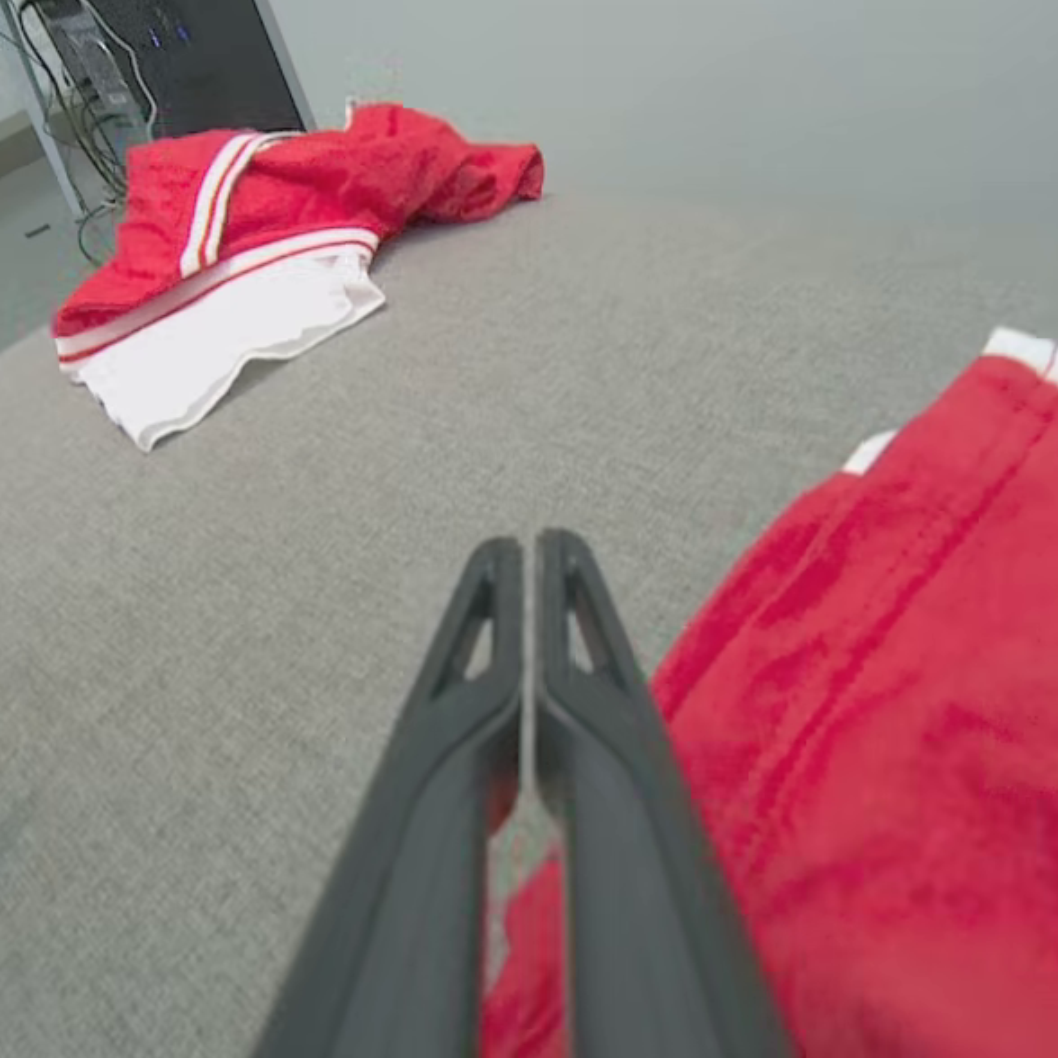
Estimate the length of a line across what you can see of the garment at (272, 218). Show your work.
Real span ≈ 20.0 cm
Opposite edges: (58, 351), (435, 118)
Apparent span = sqrt((435 - 58)^2 + (351 - 118)^2) = 443 px
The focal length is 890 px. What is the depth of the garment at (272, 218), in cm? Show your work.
Distance from the camera = focal length * real span / apparent span = 890 * 20.0 / 443 = 40.2 cm
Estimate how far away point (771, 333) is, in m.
0.284
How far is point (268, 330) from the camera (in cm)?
35.5
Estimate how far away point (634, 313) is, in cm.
31.7
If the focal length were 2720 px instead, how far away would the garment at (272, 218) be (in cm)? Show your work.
Distance from the camera = focal length * real span / apparent span = 2720 * 20.0 / 443 = 122.8 cm
